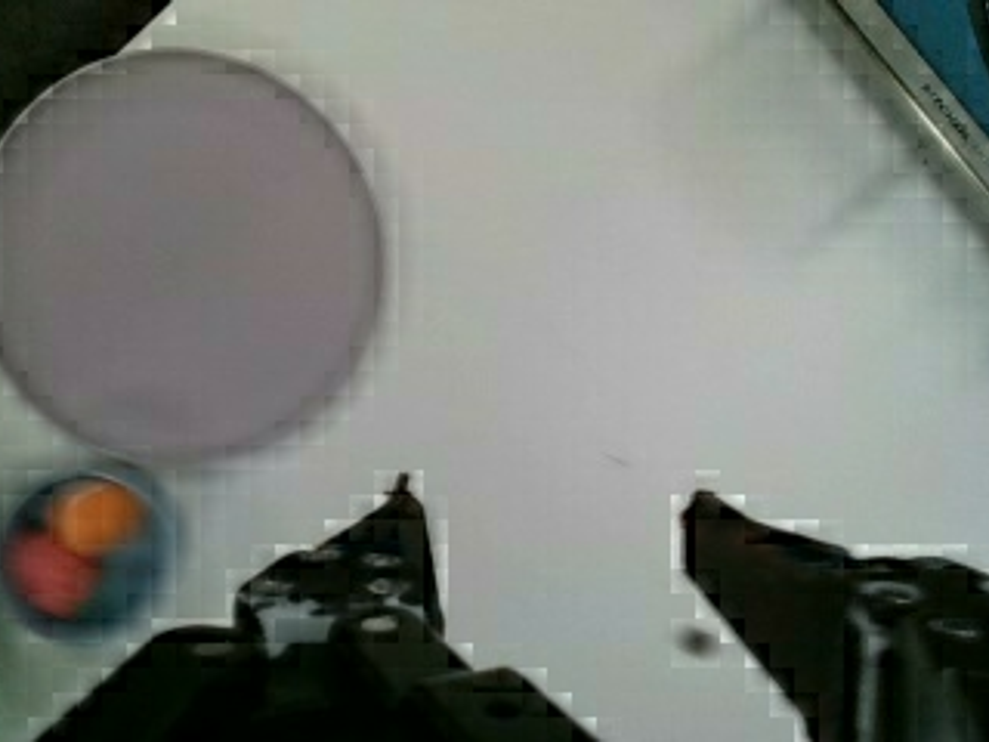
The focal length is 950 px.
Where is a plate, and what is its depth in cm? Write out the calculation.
Location: (177, 255)
Endpoints: (177, 51), (177, 462)
Size in the image = 462 - 51 = 411 px
True size ~ 23.2 cm
Distance = focal length * true size / size in the image = 950 * 23.2 / 411 = 53.6 cm
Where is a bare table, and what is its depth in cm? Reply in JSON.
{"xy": [632, 279], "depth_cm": 56.1}
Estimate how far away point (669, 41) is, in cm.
56.3
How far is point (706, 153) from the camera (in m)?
0.565
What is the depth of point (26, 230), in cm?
52.9
